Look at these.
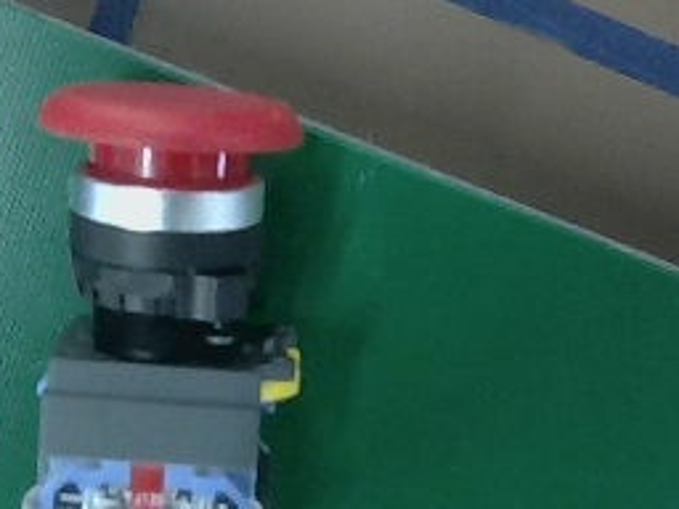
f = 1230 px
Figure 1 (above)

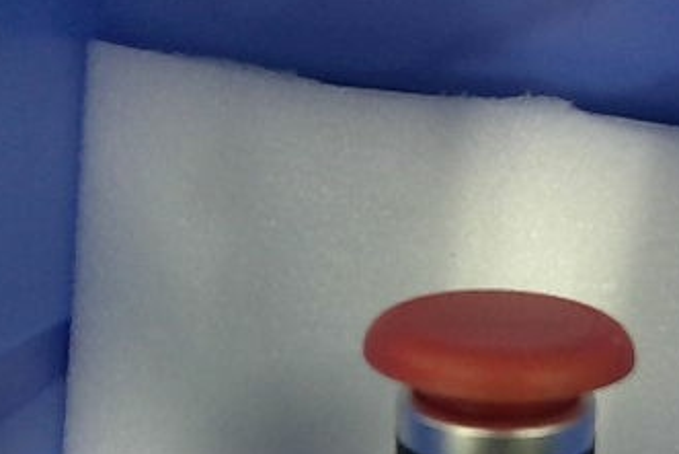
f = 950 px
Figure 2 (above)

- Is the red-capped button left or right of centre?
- Right.
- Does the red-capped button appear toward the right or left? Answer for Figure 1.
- Left.
